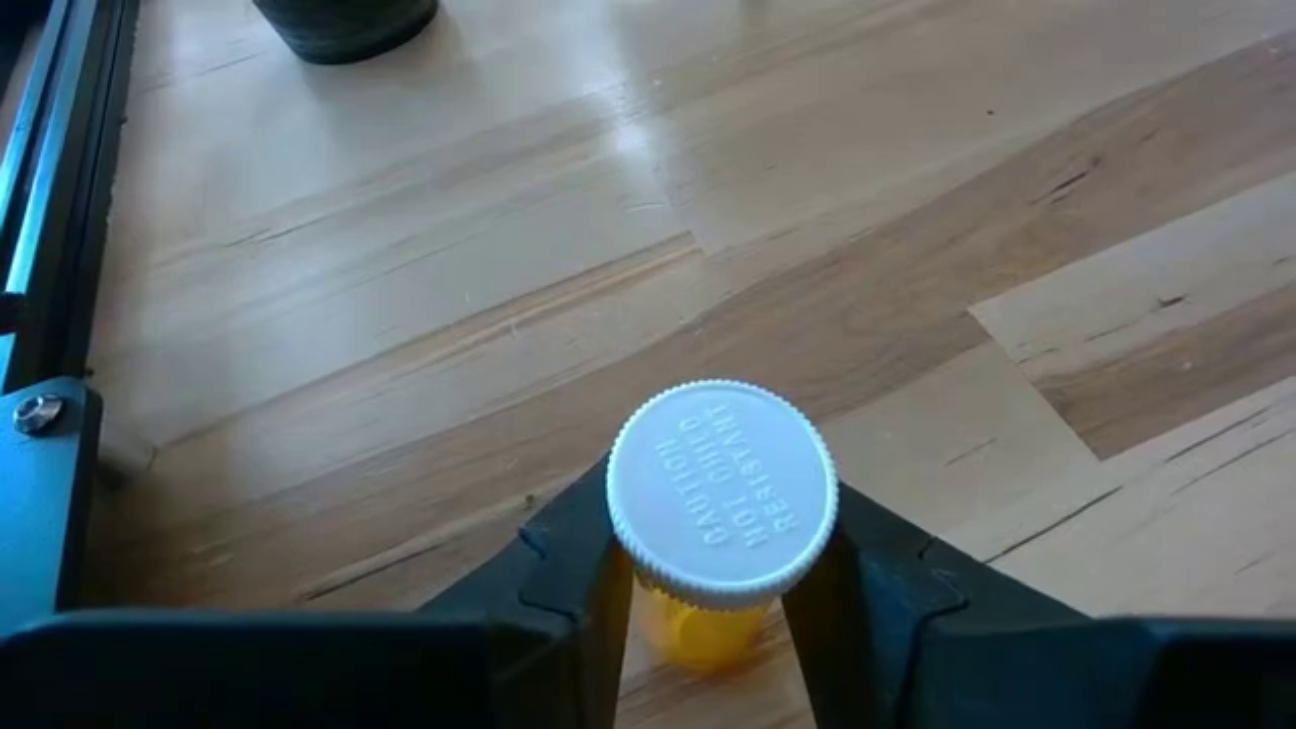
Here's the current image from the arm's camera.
Camera-to-white round cap located at (721, 499) range (centimetres)? Round it. Leave out the unit.
=> 8
Camera-to-big wooden plank table located at (608, 244) range (centimetres)? Round it. Leave out the unit.
=> 21
Set the gripper width for the white round cap located at (721, 499): how wide is it (centimetres)? Round it. Leave out the unit.
=> 3
